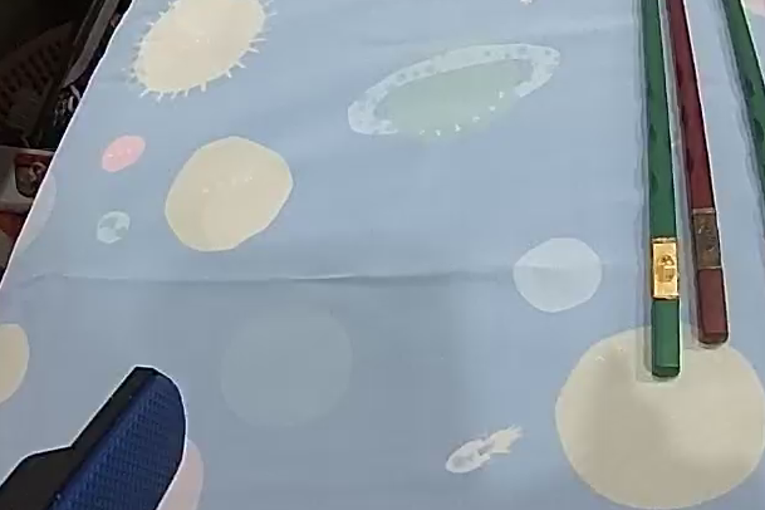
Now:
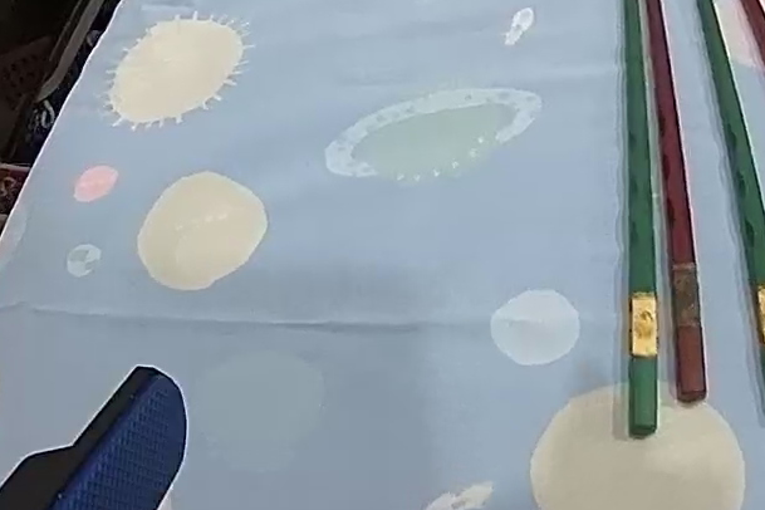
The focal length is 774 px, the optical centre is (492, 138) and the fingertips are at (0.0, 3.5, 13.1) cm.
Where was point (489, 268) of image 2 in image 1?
[510, 219]
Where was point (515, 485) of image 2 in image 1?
[541, 429]
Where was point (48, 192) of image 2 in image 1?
[76, 165]
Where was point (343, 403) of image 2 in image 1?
[370, 354]
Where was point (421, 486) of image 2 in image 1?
[448, 433]
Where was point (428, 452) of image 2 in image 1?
[455, 399]
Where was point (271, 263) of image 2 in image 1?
[297, 221]
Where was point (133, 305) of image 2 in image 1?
[162, 269]
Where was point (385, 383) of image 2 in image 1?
[411, 333]
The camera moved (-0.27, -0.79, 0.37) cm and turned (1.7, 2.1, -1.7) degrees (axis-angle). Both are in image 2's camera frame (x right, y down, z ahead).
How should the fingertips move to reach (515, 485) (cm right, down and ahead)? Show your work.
In image 1: (541, 429)
Lens distortion: too large to triangulate
Depth ≈ 18.5 cm
Right of the camera ≈ 0.6 cm
Down from the camera ≈ 8.9 cm
Offset = (right, down, depth) - fingertips = (0.6, 8.9, 18.5) - (0.0, 3.5, 13.1) = (0.6, 5.4, 5.4) cm
Would the fingertips close on that exact spot? no
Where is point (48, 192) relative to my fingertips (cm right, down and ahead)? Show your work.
In image 1: (76, 165)
Lens distortion: too large to triangulate
Depth ≈ 27.3 cm
Right of the camera ≈ -17.8 cm
Down from the camera ≈ 2.2 cm
Offset = (right, down, depth) - fingertips = (-17.8, 2.2, 27.3) - (0.0, 3.5, 13.1) = (-17.8, -1.3, 14.2) cm
Would the fingertips close on that exact spot? no
